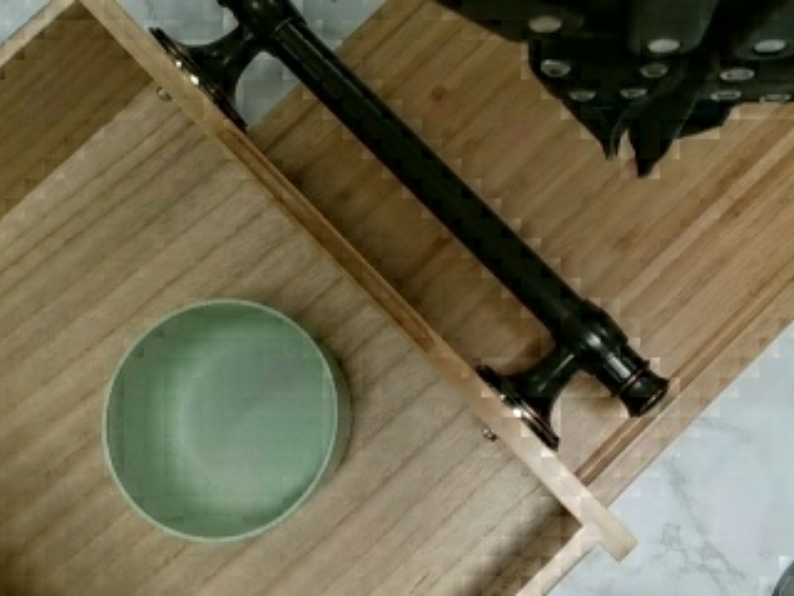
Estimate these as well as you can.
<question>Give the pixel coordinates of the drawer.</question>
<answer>column 95, row 249</answer>
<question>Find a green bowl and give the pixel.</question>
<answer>column 224, row 418</answer>
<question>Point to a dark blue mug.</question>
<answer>Not in view.</answer>
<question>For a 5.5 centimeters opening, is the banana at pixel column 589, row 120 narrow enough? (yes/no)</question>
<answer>No banana in this image.</answer>
